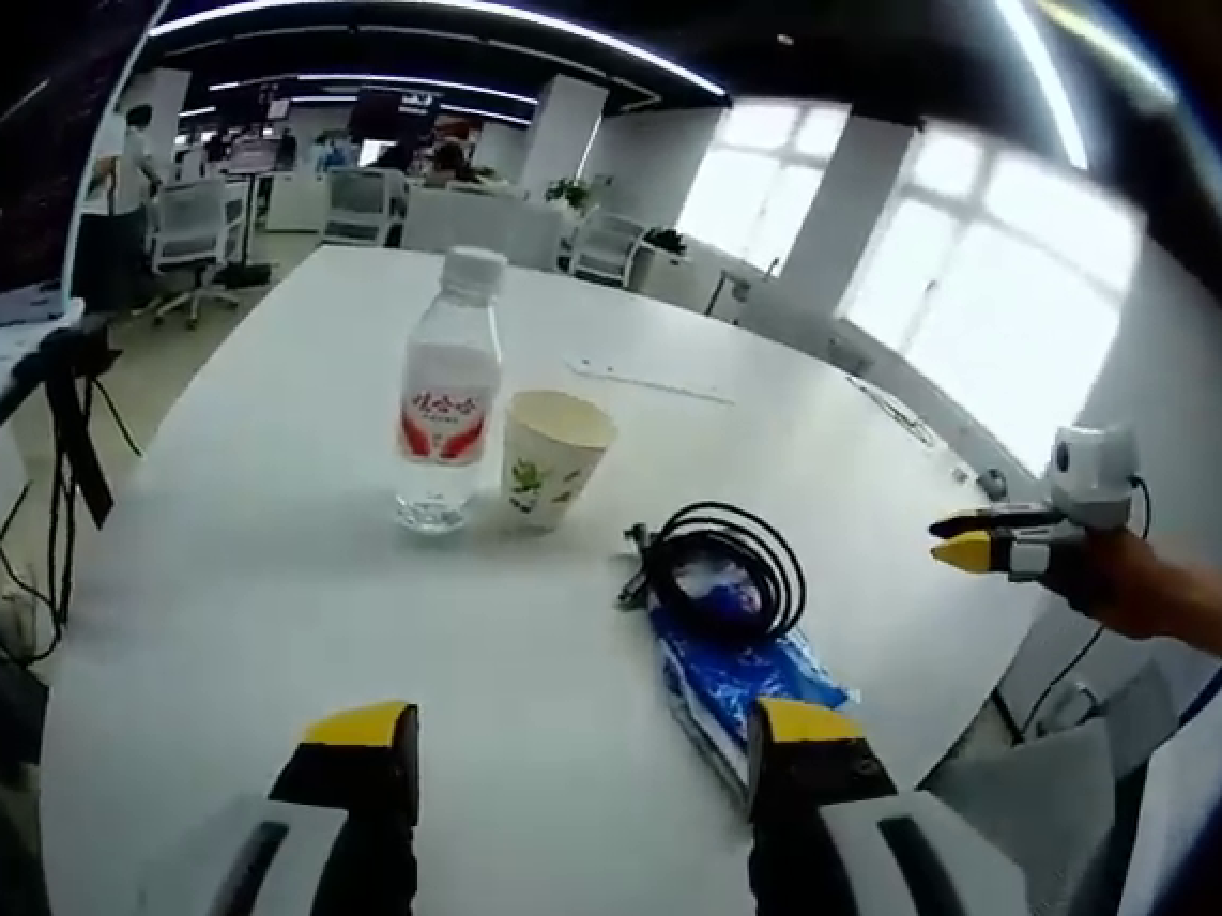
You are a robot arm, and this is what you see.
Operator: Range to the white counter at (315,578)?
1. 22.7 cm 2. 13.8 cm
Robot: 1
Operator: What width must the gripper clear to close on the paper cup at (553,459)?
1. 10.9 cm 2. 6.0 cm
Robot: 2
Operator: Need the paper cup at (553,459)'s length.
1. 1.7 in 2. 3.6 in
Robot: 2
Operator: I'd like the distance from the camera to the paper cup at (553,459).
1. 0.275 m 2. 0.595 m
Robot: 1
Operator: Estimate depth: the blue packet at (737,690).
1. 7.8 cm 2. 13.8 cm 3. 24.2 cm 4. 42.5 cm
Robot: 3
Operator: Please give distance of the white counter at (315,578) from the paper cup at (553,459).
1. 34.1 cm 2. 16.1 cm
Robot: 2
